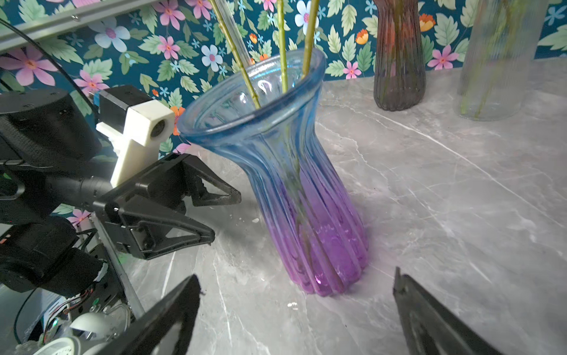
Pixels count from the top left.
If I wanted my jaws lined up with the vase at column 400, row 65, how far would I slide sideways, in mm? I'd say 201 millimetres right.
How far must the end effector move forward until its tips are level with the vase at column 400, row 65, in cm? The vase at column 400, row 65 is 35.7 centimetres ahead.
